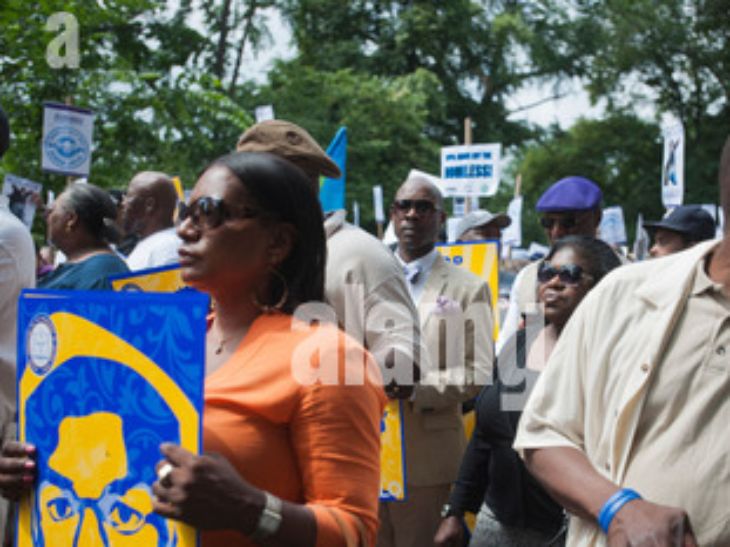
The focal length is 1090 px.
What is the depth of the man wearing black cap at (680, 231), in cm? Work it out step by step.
Edge pixels: (649, 247), (716, 221)
Physical size ≈ 40.4 cm
Apparent size = √((716 − 649)² + (247 − 221)²) = 72 px
Depth = focal length × physical size / apparent size = 1090 × 40.4 / 72 = 611.6 cm
